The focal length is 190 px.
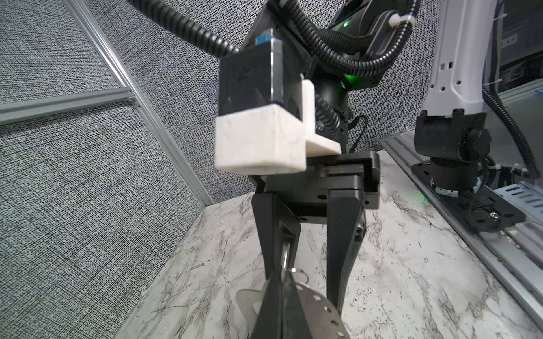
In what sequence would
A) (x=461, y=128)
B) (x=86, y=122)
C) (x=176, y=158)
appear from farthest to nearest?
(x=176, y=158) → (x=86, y=122) → (x=461, y=128)

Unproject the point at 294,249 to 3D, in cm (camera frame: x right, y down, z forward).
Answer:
(1.3, 6.1, 16.5)

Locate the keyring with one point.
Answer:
(301, 271)

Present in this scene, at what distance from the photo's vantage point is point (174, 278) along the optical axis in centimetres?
50.0

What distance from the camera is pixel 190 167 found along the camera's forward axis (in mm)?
792

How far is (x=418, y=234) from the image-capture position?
0.32 meters

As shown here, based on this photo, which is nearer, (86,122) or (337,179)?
(337,179)

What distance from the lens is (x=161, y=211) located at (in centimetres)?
66.0

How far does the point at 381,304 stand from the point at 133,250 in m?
0.63

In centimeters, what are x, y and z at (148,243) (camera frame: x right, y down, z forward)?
(-40.8, 20.1, 58.7)

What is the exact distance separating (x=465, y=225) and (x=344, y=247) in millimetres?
317

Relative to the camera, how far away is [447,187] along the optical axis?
34.5cm

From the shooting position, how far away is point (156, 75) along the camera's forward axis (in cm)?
64.9

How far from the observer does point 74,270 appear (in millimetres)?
430

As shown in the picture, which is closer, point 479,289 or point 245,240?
point 479,289

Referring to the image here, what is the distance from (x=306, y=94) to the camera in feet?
0.27

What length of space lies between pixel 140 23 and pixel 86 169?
44.2 centimetres

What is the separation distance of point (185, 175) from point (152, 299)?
0.44m
